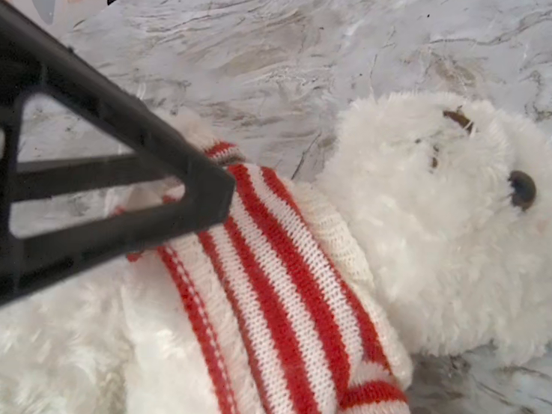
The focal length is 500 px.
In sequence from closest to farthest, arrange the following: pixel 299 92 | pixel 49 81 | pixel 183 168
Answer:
pixel 49 81, pixel 183 168, pixel 299 92

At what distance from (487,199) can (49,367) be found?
6.94 inches

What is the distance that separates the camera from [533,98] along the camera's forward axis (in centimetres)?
34.9

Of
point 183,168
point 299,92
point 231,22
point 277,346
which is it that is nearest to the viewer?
point 183,168

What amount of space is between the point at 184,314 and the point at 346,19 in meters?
0.338

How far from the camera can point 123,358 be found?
0.193 metres

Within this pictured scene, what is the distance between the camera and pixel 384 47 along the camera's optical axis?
1.367 ft

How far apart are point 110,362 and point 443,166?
14.6 cm

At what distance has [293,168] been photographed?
0.352 metres

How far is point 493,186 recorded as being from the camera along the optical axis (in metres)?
0.196

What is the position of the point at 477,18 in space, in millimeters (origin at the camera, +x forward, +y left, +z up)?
(417, -158, 137)

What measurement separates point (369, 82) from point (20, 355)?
30.0 centimetres

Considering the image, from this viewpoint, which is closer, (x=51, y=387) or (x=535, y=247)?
(x=51, y=387)

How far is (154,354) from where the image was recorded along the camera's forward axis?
0.611 ft

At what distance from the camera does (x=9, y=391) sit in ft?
0.576

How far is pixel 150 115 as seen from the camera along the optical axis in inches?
5.24

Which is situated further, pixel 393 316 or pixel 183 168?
pixel 393 316

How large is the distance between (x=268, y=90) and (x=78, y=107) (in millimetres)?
304

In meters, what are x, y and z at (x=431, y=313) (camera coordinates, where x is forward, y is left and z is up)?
(0.200, -0.062, -0.041)

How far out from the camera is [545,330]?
22.9 cm

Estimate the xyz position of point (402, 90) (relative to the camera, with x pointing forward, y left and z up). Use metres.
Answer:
(0.380, -0.092, 0.078)

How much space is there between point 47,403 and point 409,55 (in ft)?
1.115

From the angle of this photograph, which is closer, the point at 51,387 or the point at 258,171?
the point at 51,387
